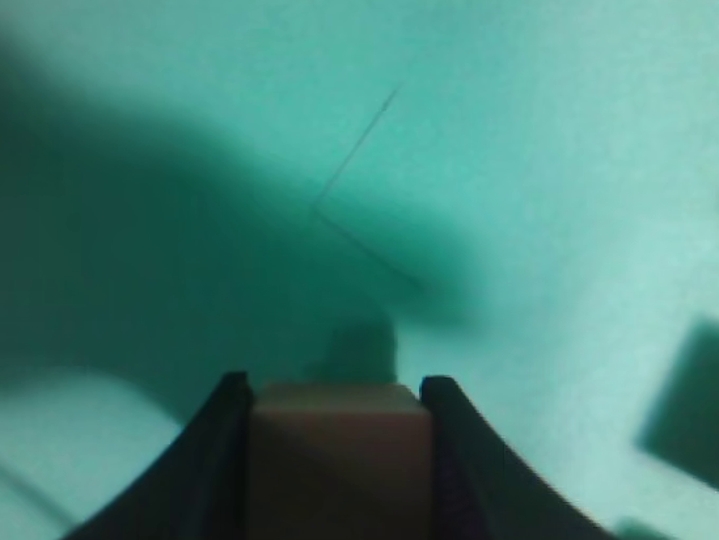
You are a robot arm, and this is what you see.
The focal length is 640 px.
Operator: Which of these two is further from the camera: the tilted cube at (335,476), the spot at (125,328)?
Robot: spot at (125,328)
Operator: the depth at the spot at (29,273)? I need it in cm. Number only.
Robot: 14.5
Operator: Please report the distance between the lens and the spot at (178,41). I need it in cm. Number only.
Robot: 13.0
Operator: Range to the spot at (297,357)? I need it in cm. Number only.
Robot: 14.1
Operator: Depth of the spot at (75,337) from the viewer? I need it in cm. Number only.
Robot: 14.6
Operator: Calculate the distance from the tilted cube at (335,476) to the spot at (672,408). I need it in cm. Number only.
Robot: 7.6
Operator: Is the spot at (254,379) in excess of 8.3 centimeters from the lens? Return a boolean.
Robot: true
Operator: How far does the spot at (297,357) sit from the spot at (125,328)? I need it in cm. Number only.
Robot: 4.0
